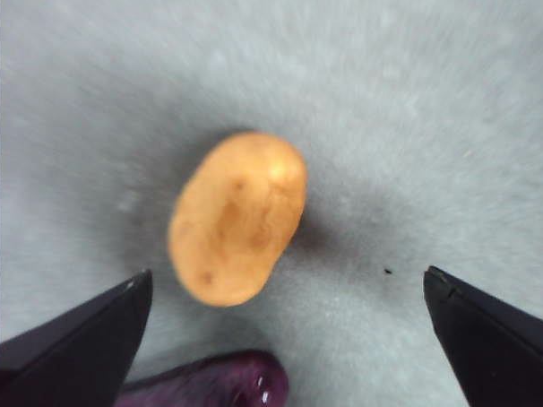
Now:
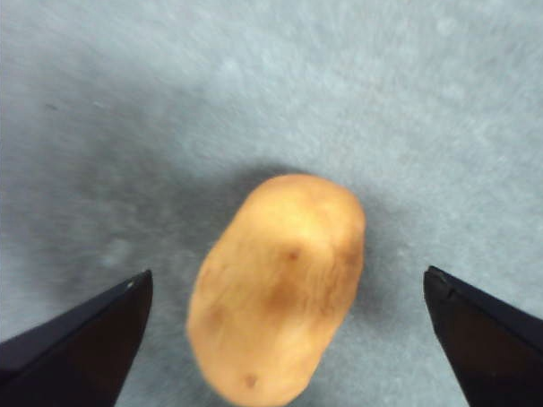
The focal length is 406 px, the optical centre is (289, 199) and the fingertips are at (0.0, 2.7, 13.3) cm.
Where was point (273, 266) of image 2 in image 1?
[224, 193]
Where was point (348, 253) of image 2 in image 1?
[282, 187]
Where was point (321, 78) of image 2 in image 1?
[288, 65]
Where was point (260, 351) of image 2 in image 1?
[213, 255]
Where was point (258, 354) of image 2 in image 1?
[212, 257]
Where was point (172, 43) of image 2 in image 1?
[176, 40]
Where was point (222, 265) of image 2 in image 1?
[190, 195]
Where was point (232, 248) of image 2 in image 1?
[197, 183]
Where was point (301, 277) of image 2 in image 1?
[243, 200]
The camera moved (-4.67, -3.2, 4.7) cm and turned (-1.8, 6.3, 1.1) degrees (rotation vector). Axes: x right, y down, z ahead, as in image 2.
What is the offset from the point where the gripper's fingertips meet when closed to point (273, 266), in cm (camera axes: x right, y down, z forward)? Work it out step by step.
In image 1: (224, 193)
Lens distortion: small
Without the rotation = (224, 193) rotated by (1.8, -6.3, -1.1) degrees = (177, 182)
Disparity in x = 177 − 273 = -96 px
Pixels from centre = 177 − 289 = -112 px
Depth = (focal length × move right − pixels from centre × move ahead) ÷ disparity = (406 × (-4.67) − (-112) × 4.7) ÷ (-96) = (-1896.02 − (-526.4)) ÷ (-96) = -1369.62 ÷ (-96) = 14.3 cm
Right of the camera = (x − centre x) × depth ÷ focal length = (273 − 289) × 14.3 ÷ 406 = -0.6 cm
Down from the camera = (y − centre y) × depth ÷ focal length = (266 − 199) × 14.3 ÷ 406 = 2.4 cm
Offset = (right, down, depth) − fingertips = (-0.6, 2.4, 14.3) − (0.0, 2.7, 13.3) = (-0.6, -0.3, 1.0) cm
Between the fingers? maybe
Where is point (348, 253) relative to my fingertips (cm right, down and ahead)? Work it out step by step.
In image 1: (282, 187)
Lens distortion: small
Without the rotation = (282, 187) rotated by (1.8, -6.3, -1.1) degrees = (237, 175)
Disparity in x = 237 − 348 = -111 px
Pixels from centre = 237 − 289 = -52 px
Depth = (focal length × move right − pixels from centre × move ahead) ÷ disparity = (406 × (-4.67) − (-52) × 4.7) ÷ (-111) = (-1896.02 − (-244.4)) ÷ (-111) = -1651.62 ÷ (-111) = 14.9 cm
Right of the camera = (x − centre x) × depth ÷ focal length = (348 − 289) × 14.9 ÷ 406 = 2.2 cm
Down from the camera = (y − centre y) × depth ÷ focal length = (253 − 199) × 14.9 ÷ 406 = 2.0 cm
Offset = (right, down, depth) − fingertips = (2.2, 2.0, 14.9) − (0.0, 2.7, 13.3) = (2.2, -0.7, 1.6) cm
Between the fingers? no
